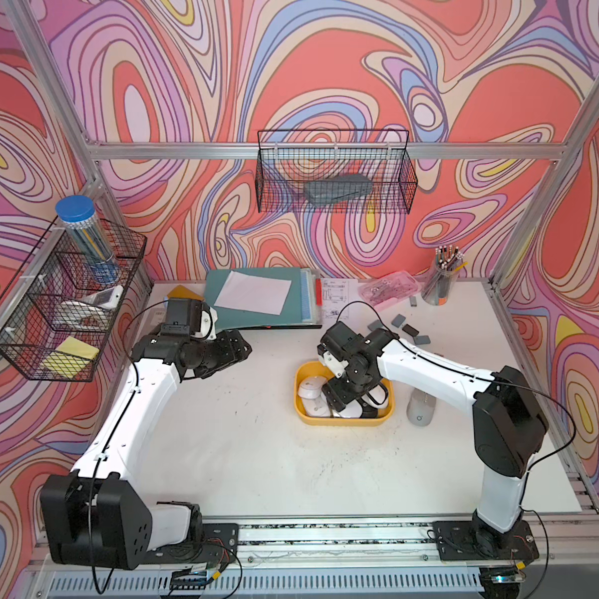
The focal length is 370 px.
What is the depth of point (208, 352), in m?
0.686
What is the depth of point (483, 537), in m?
0.651
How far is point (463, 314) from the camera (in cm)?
114.8
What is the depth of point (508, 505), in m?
0.585
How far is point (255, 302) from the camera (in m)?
1.123
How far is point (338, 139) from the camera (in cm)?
91.8
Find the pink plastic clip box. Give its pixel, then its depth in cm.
(384, 290), 119.5 cm
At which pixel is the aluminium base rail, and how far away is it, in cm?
(277, 559), 73.5 cm
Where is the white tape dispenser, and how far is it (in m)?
(91, 311), 0.718 m
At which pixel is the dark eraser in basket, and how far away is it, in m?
(320, 192), 0.904 m
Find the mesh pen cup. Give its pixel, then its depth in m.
(437, 290), 1.145 m
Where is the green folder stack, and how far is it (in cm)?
(302, 307), 112.4 cm
